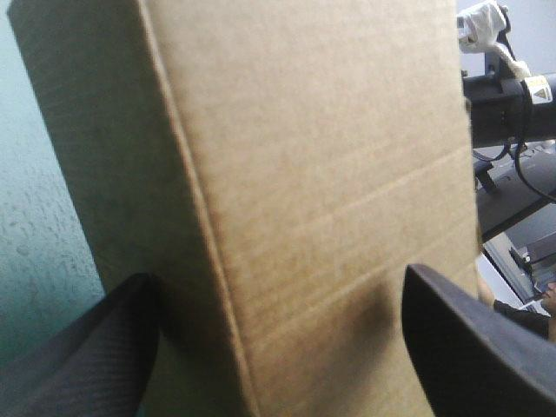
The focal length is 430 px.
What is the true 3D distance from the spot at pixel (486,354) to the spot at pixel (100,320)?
Close to 7.5 cm.
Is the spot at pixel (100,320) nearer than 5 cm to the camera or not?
no
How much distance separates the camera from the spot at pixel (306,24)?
10.6 cm from the camera.
